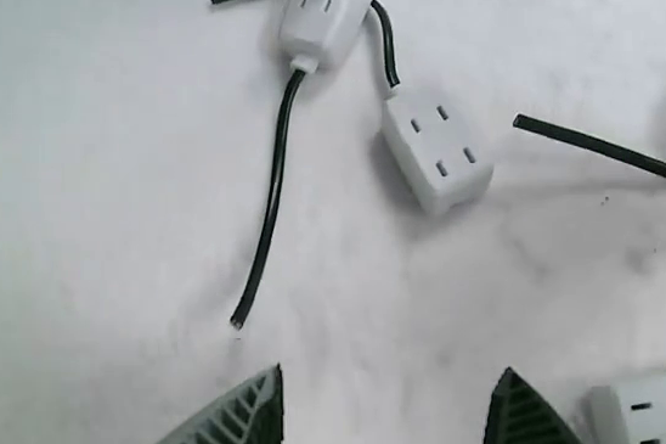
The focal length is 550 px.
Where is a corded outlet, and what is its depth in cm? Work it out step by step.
Location: (447, 167)
Edges: (400, 90), (467, 200)
Size in pixels = sqrt((467 - 400)^2 + (200 - 90)^2) = 129 px
True size ≈ 5.3 cm
Depth = focal length * true size / size in pixels = 550 * 5.3 / 129 = 22.6 cm
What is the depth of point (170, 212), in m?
0.251
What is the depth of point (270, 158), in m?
0.249
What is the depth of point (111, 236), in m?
0.252
